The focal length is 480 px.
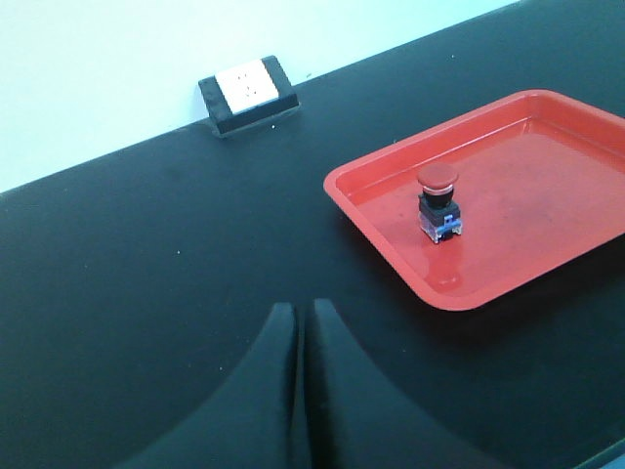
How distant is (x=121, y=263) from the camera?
0.59m

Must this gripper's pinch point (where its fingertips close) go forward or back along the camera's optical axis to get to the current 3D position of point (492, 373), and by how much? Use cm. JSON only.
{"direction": "forward", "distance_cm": 25.5}

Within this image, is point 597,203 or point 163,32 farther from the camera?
point 163,32

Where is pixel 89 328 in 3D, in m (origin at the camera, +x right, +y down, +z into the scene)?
(-0.225, 0.121, 0.513)

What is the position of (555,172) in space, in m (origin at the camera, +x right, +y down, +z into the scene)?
(0.280, -0.046, 0.540)

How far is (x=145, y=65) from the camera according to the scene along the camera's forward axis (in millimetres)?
796

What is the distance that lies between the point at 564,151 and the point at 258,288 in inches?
15.24

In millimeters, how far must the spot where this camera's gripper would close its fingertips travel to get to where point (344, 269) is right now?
381

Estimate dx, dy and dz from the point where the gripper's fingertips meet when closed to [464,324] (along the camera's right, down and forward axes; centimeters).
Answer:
(13.7, 6.5, 29.3)

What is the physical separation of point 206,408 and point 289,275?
1.449ft

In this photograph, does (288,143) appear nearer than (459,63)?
Yes

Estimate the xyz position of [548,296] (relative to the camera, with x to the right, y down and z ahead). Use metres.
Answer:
(0.211, 0.071, 0.418)

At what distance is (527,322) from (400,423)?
0.38 metres

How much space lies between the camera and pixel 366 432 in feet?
0.21

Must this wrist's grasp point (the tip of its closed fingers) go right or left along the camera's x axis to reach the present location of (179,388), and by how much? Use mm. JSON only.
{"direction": "left", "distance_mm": 109}

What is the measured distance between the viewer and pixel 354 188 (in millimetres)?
592

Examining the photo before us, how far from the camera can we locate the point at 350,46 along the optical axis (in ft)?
3.00

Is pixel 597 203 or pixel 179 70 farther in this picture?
pixel 179 70

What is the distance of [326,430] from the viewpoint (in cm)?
7.7

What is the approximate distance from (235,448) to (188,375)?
406mm

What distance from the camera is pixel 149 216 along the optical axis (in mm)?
661

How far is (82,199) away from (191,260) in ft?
0.91

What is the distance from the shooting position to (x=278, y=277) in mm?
510

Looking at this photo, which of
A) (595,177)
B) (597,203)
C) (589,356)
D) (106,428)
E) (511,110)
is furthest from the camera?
(511,110)

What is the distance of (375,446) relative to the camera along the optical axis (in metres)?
0.06

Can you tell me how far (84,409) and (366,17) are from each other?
774mm

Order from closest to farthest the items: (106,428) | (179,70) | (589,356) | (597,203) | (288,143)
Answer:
(589,356) → (106,428) → (597,203) → (288,143) → (179,70)
